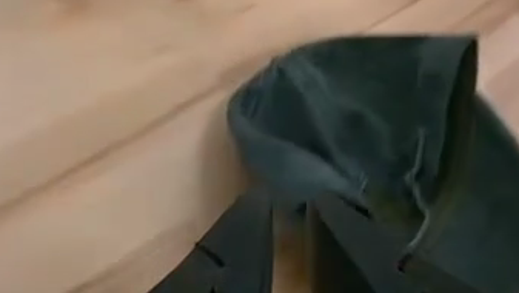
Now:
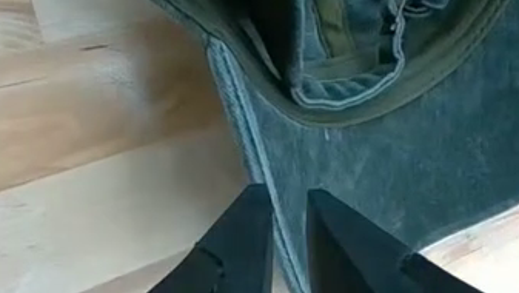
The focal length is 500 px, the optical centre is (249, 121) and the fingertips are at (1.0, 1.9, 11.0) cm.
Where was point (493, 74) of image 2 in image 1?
[482, 195]
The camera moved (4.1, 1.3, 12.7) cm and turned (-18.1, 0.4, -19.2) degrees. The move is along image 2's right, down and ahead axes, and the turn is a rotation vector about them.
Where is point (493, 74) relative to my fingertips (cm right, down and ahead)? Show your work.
Same point in image 1: (482, 195)
Lens distortion: small, but the point shifts too little to triangulate reliably
Depth ~ 21.7 cm
Right of the camera = (x - centre x) * depth / focal length = (493 - 249) * 21.7 / 500 = 10.6 cm
Down from the camera = (y - centre y) * depth / focal length = (74 - 121) * 21.7 / 500 = -2.0 cm
From the fingertips = (right, down, depth) - fingertips = (10.6, -2.0, 21.7) - (1.0, 1.9, 11.0) = (9.6, -3.9, 10.7) cm
If I closed now, would that point be between the fingertips? no
